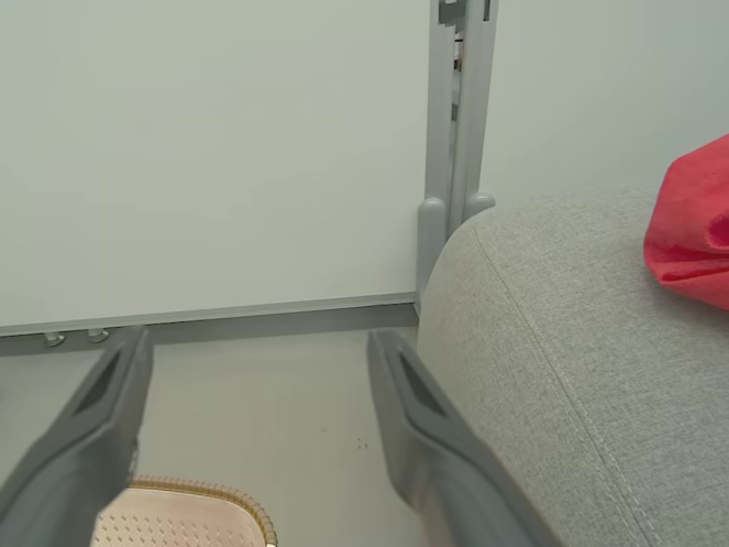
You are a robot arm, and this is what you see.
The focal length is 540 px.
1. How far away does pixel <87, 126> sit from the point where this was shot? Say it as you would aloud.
Seven hundred two millimetres.
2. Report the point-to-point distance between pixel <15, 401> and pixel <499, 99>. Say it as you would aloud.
Eight hundred sixty-two millimetres.
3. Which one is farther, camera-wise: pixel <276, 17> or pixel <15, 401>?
Pixel <15, 401>.
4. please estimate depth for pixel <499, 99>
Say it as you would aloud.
Seven hundred seventy-three millimetres.
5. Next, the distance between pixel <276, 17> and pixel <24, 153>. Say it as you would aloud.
Four hundred five millimetres.
